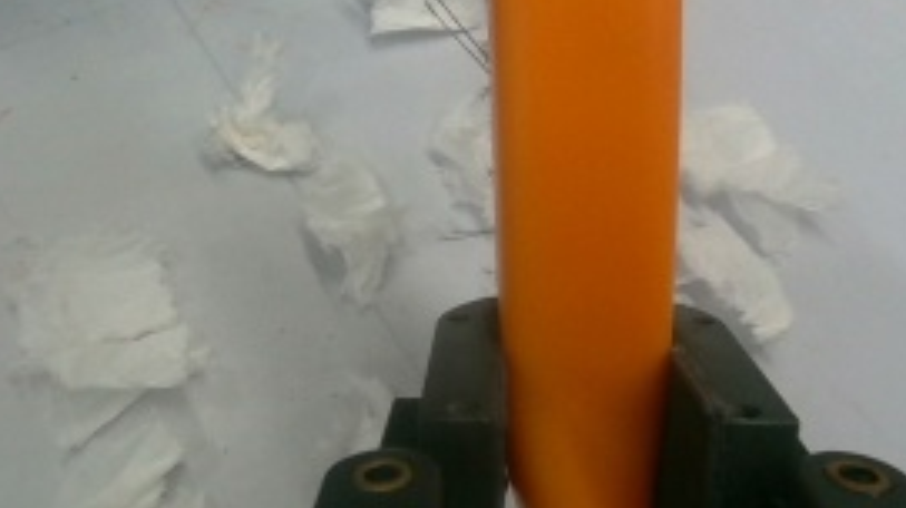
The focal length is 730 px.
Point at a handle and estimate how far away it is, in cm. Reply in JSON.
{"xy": [583, 205], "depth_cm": 8.3}
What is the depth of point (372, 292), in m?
0.241
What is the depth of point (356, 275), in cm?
24.2
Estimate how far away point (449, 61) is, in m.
0.299
